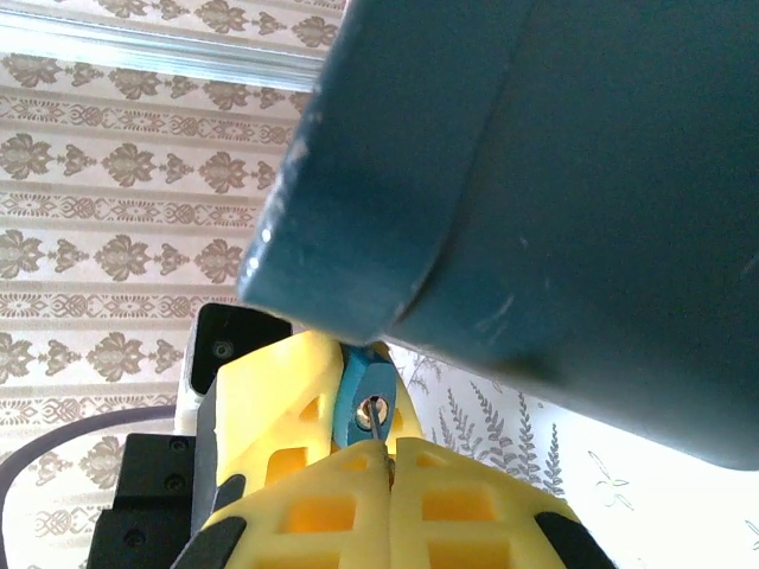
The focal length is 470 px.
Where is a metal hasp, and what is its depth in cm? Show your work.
Position in the image: (368, 390)
Opposite edges: (337, 395), (395, 402)
Apparent span = √((395 − 337)² + (402 − 395)²) = 58 px
True span ≈ 1.3 cm
Depth = focal length × true span / apparent span = 470 × 1.3 / 58 = 10.5 cm
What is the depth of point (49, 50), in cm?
67.4
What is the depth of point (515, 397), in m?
0.202
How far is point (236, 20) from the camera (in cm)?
67.4
